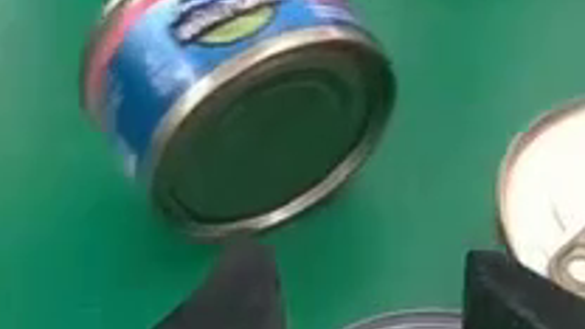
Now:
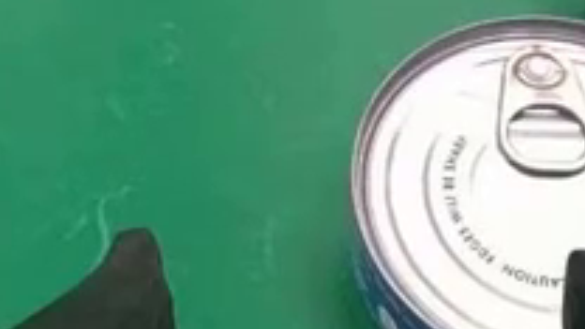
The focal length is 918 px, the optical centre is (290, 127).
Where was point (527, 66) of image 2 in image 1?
out of view
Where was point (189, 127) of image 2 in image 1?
out of view
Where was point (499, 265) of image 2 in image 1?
out of view
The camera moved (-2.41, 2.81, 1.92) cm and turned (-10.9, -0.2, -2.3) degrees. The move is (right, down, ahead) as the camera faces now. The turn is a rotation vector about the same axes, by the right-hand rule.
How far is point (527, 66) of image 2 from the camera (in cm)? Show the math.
Same point in image 1: out of view, so can't triangulate
Depth ~ 20.7 cm
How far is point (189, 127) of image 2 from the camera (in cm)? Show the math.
Same point in image 1: out of view, so can't triangulate
Depth ~ 23.6 cm
